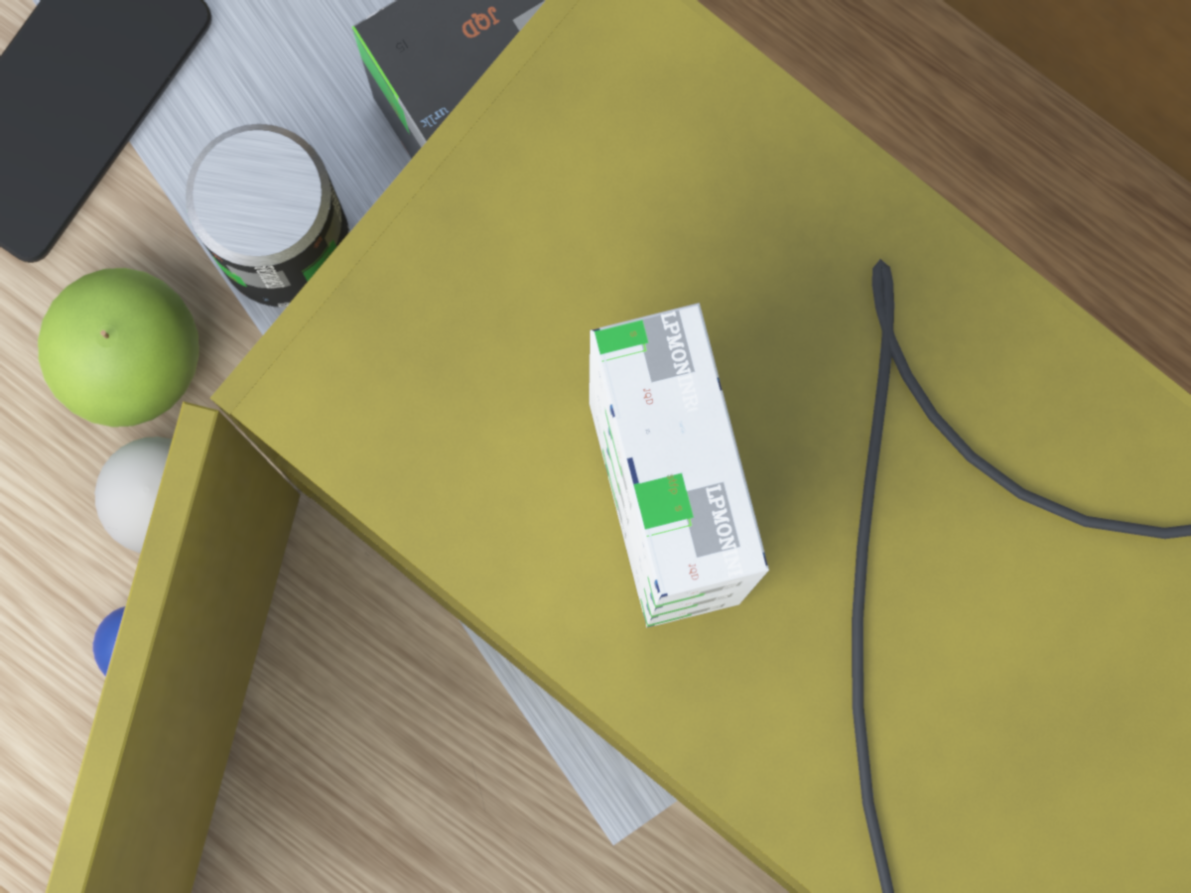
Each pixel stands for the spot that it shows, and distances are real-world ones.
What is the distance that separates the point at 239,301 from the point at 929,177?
982mm

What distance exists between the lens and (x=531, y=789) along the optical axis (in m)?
1.402

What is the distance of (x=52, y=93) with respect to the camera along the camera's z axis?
1.432 m

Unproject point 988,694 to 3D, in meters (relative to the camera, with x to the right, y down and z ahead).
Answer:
(0.147, 0.093, 1.084)

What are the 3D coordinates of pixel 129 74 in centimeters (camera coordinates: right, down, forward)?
(-23.1, -18.4, 143.3)

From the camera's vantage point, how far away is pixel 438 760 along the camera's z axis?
1.404 m

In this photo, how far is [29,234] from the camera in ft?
4.670

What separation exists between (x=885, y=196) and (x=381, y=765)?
44.4cm

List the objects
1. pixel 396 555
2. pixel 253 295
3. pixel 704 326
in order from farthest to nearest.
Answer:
pixel 253 295, pixel 396 555, pixel 704 326

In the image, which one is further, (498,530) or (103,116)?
(103,116)

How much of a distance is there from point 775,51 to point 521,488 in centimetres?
126.9

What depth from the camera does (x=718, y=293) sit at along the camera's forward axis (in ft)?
3.613

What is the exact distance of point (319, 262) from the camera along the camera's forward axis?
53.44 inches

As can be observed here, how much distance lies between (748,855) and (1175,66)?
912 mm

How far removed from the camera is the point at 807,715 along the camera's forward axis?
1083 millimetres

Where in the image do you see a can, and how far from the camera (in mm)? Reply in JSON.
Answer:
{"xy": [265, 210], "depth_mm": 1310}

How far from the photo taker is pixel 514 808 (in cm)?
140.1
